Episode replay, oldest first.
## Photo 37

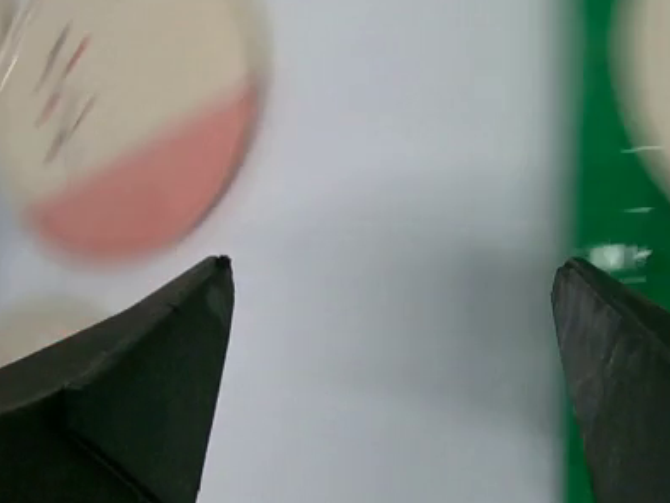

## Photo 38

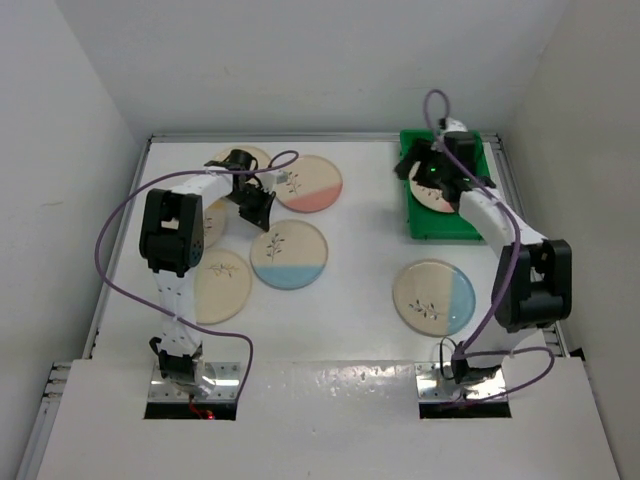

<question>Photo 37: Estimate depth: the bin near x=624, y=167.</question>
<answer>approx. 11.4 inches</answer>
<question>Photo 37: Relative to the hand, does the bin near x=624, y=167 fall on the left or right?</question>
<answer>right</answer>
